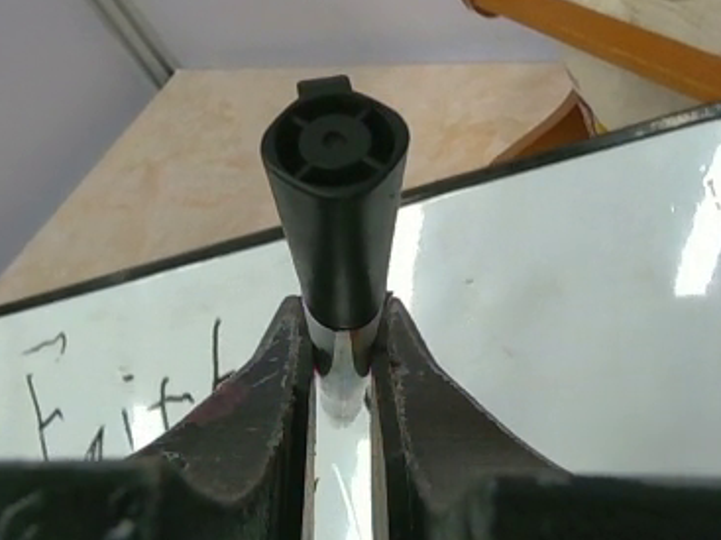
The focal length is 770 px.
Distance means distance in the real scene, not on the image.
| point <46, 450>–point <490, 442> distance | 30.3 centimetres |
| front-most of point <67, 293>, point <107, 201> | point <67, 293> |
| camera depth of point <556, 169> | 26.5 centimetres |
| range point <124, 429> to point <556, 169> | 20.3 centimetres |
| depth of point <46, 450> | 34.1 centimetres |
| point <490, 442> camera distance | 8.4 centimetres |
| point <468, 378> distance from lens | 27.0 centimetres |
